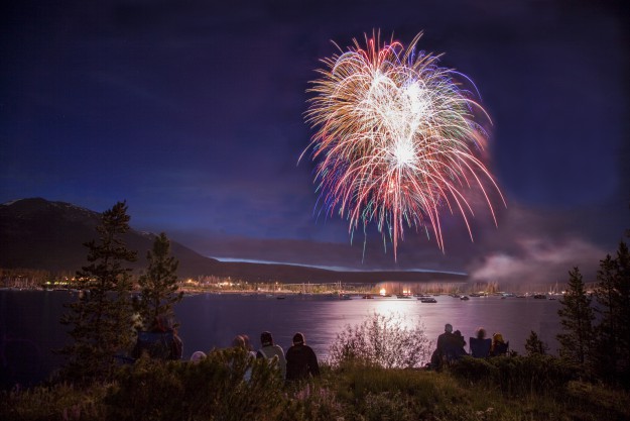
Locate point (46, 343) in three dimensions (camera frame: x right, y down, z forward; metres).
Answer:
(-47.39, 23.51, 75.00)

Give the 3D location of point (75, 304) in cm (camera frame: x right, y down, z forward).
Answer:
(-1216, 475, 2152)

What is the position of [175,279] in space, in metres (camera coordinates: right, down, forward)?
(-10.36, 5.11, 31.61)

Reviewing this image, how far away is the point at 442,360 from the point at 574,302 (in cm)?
2165

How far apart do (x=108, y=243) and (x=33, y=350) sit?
6061 cm

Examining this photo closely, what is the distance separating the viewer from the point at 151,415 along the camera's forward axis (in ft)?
16.6

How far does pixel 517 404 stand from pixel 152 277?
27.9m

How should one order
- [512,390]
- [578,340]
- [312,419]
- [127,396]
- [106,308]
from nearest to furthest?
[127,396], [312,419], [512,390], [106,308], [578,340]

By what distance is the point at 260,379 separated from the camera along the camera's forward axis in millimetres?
5430

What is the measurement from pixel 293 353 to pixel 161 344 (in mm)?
3372

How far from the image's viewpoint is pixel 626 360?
17016mm

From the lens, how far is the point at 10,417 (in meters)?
6.85

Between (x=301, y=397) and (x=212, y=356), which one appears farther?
(x=301, y=397)

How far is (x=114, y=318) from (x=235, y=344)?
17655 millimetres

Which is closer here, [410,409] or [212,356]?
[212,356]

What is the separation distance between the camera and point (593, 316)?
28.6 meters

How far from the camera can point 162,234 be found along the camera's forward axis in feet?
105

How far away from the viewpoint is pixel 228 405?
531 cm

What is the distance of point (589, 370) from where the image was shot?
1071 cm

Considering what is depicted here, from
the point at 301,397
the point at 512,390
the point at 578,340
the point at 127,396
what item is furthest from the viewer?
the point at 578,340

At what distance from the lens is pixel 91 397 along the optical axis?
7590mm

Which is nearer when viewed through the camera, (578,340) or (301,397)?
(301,397)

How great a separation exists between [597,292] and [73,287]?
30.3 m
